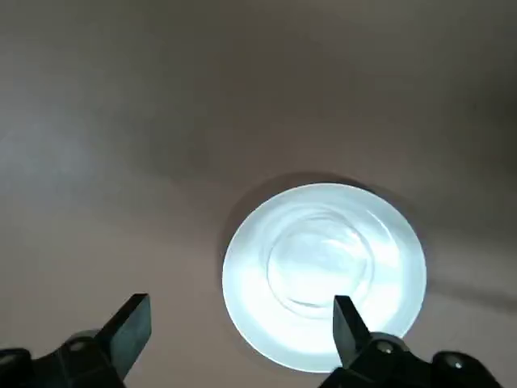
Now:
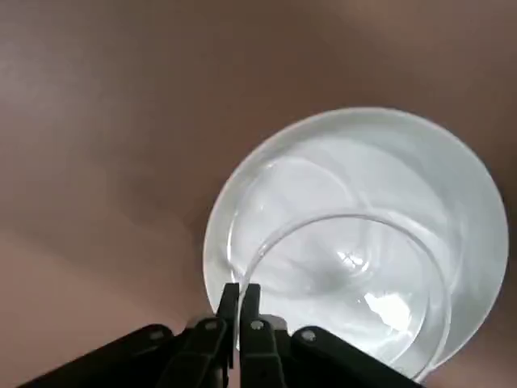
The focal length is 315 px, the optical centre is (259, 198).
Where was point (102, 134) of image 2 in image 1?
[149, 233]
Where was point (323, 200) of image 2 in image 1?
[294, 243]
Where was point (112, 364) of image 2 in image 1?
on the gripper
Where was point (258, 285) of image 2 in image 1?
moved
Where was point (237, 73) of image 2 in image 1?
[220, 179]
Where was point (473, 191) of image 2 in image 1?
[390, 217]
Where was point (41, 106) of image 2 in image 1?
[110, 225]
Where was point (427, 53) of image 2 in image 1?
[335, 139]
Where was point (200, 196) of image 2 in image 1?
[216, 257]
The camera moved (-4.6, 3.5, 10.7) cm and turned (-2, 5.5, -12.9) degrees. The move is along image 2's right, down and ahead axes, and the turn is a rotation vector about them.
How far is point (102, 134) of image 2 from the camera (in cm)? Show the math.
Match in image 1: (149, 233)
Lens distortion: small
Without the rotation = (149, 233) rotated by (2, -5.5, 12.9) degrees = (110, 193)
Parallax in y = 193 - 134 = 59 px
Pixels from centre = 193 - 198 = -5 px
Depth = (focal length * move down - pixels from centre * move ahead) / parallax = (315 * 3.5 - (-5) * 10.7) / 59 = (1102.5 - (-53.5)) / 59 = 1156 / 59 = 19.6 cm
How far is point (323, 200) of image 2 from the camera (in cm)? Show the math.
Match in image 1: (294, 243)
Lens distortion: small
Without the rotation = (294, 243) rotated by (2, -5.5, 12.9) degrees = (254, 235)
Parallax in x = 254 - 323 = -69 px
Pixels from centre = 254 - 259 = -5 px
Depth = (focal length * move right - pixels from centre * move ahead) / parallax = (315 * (-4.6) - (-5) * 10.7) / (-69) = (-1449 - (-53.5)) / (-69) = -1395.5 / (-69) = 20.2 cm
